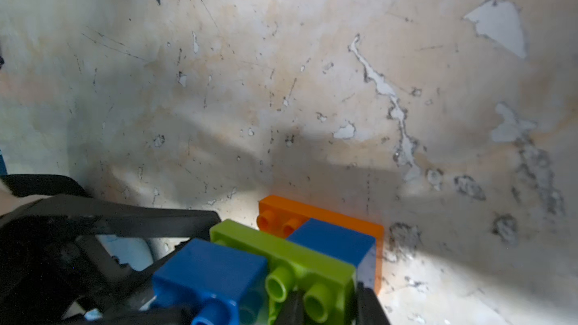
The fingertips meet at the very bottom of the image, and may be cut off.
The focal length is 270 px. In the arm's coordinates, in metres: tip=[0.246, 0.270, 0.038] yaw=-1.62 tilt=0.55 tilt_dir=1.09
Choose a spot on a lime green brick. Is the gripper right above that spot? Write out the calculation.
Lime green brick: at (296, 260)
Where the gripper would land: (323, 304)
Error right in the image ~ -0.006 m
Error up in the image ~ 0.020 m
Image right, in the arm's axes = (cos(yaw), sin(yaw)) = (cos(-1.62), sin(-1.62)) = (-0.049, -0.999)
Image up, in the arm's axes = (-sin(yaw), cos(yaw)) = (0.999, -0.049)
Move = error right * image right + error up * image up = -0.006 * (-0.049, -0.999) + 0.020 * (0.999, -0.049) = (0.020, 0.005) m
Target = tip + move = (0.246, 0.270) + (0.020, 0.005) = (0.266, 0.275) m
Distance to move = sqrt(0.020**2 + 0.005**2) = 0.021 m
Lined up (within 0.02 m)? 0.021 >= 0.02, so no
